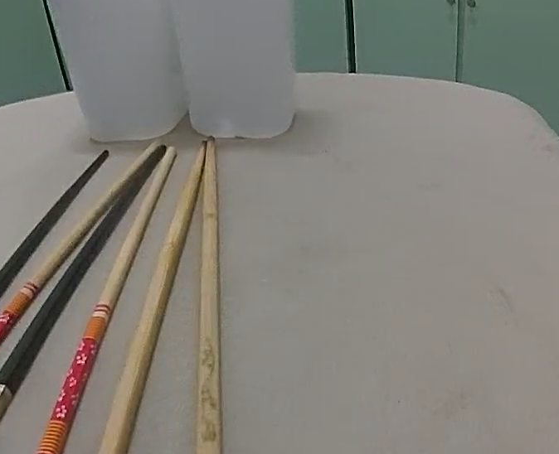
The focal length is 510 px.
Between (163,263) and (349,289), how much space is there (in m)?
0.072

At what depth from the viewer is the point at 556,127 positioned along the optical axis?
1.422m

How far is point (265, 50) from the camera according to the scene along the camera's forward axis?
0.287m

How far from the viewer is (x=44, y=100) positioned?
46.4 cm

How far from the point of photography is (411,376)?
0.485 ft

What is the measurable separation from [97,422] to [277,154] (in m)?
0.192

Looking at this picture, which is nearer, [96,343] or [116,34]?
[96,343]

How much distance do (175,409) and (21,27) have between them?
1784mm

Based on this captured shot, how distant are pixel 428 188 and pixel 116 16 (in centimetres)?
20.0

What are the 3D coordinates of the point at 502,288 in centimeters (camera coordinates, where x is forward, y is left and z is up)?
(18.3, -8.6, -1.9)

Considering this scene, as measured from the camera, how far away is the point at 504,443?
125 millimetres

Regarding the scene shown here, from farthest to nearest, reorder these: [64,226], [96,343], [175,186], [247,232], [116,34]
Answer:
[116,34] → [175,186] → [64,226] → [247,232] → [96,343]

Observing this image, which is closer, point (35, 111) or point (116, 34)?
point (116, 34)

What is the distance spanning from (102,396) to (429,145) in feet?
0.777

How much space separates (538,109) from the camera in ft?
4.689

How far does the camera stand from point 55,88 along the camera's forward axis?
5.623 ft

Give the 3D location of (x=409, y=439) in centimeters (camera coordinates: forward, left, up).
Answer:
(12.8, -3.7, -5.6)

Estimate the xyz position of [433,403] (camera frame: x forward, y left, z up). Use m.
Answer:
(0.138, -0.046, -0.049)

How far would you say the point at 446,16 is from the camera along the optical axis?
143.8 centimetres

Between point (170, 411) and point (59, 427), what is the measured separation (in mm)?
34

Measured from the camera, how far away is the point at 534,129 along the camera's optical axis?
334mm

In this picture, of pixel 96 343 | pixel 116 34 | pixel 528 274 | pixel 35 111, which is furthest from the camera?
pixel 35 111

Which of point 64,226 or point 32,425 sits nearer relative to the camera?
point 32,425
